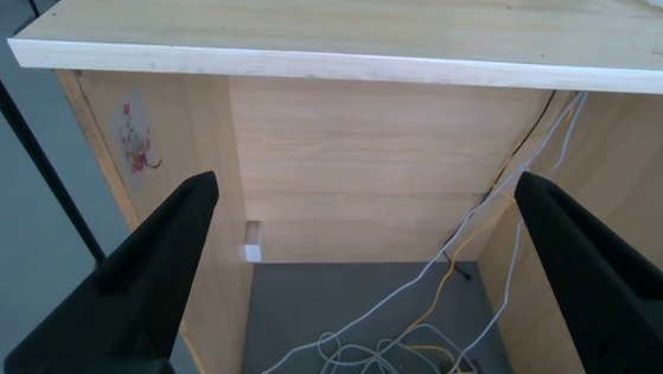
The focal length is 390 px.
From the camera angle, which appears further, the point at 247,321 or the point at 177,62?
the point at 247,321

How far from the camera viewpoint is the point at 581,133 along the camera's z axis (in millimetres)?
832

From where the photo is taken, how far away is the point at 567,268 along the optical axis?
0.338 ft

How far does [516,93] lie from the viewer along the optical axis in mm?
858

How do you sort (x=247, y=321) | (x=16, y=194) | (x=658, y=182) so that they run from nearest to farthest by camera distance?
(x=658, y=182) → (x=247, y=321) → (x=16, y=194)

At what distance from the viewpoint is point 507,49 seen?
10.43 inches

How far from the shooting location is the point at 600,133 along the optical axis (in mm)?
782

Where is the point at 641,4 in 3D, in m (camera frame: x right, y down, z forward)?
(0.311, -0.184, 0.387)

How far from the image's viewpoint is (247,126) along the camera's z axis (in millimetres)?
876

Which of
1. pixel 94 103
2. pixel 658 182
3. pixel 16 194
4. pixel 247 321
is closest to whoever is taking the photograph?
pixel 94 103

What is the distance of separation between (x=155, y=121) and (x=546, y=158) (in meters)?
0.879

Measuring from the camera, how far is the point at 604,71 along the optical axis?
25.3 cm

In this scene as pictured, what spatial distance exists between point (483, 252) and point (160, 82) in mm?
1097

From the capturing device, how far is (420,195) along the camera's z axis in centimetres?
106.4

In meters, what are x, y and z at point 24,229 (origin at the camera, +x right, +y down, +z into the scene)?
(-1.029, 0.144, 1.318)

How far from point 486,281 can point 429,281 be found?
0.182 metres

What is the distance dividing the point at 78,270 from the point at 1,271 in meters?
0.226

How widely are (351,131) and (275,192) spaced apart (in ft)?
0.887

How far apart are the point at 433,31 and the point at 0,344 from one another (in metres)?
1.375

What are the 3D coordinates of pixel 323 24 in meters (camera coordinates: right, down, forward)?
(-0.005, -0.113, 0.274)

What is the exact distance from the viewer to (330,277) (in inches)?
47.64

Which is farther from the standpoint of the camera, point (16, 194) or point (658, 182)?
point (16, 194)
